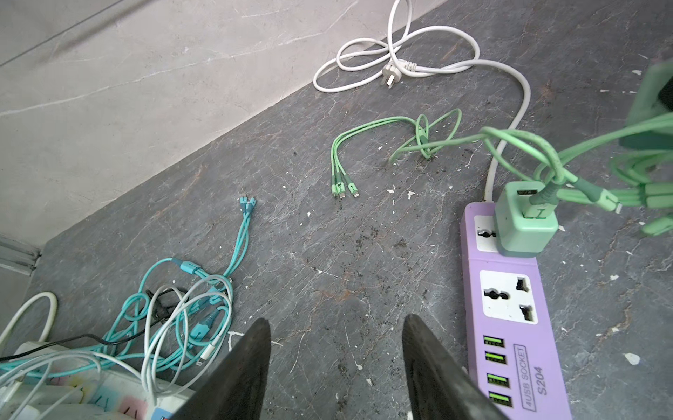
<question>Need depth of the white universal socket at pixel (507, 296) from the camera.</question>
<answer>18 cm.</answer>
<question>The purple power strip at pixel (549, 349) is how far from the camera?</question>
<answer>16 cm.</answer>
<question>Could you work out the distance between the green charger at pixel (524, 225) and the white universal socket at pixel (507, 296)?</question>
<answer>6 cm.</answer>
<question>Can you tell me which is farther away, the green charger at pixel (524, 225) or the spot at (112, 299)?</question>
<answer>The spot at (112, 299).</answer>
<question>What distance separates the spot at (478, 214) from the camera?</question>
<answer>22 cm.</answer>
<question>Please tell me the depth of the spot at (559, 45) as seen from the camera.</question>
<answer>35 cm.</answer>
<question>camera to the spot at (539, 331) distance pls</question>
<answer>16 cm.</answer>
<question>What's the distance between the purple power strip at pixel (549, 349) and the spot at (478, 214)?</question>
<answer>10 cm.</answer>
